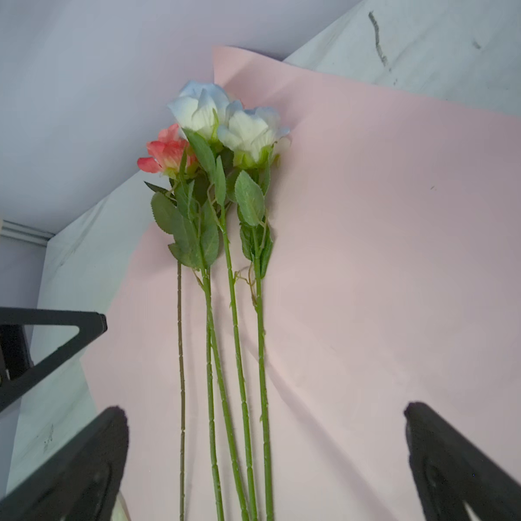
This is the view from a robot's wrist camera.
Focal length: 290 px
How does the paper at pixel (473, 283) compare with the rose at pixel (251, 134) in distance from the camera? Answer farther or closer. -> closer
Direction check: does moving the rose to the paper at pixel (473, 283) mean going left or right in the image? -> right
In this photo, which way must the paper at pixel (473, 283) travel vertically to reach the rose: up or down? -> up
